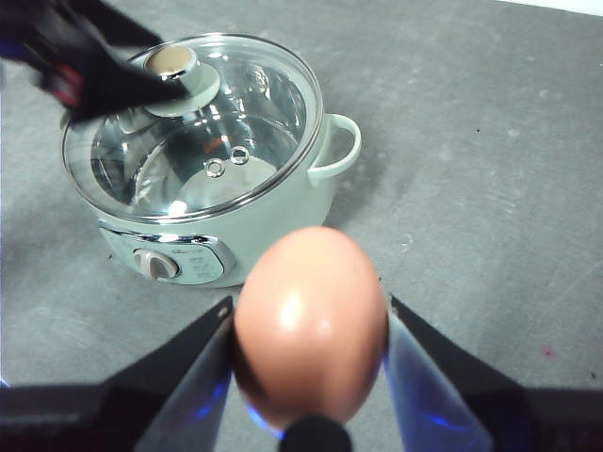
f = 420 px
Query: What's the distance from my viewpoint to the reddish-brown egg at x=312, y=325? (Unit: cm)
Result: 9.9 centimetres, roughly.
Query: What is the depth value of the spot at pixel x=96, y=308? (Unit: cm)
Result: Roughly 44.1 centimetres.
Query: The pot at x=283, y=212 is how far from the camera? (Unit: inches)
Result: That's 14.2 inches.
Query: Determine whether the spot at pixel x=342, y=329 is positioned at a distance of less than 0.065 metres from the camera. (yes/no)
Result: no
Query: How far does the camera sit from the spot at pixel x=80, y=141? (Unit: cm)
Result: Somewhere near 40.4 centimetres.
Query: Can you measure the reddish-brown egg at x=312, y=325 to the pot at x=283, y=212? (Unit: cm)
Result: It's about 26.5 centimetres.
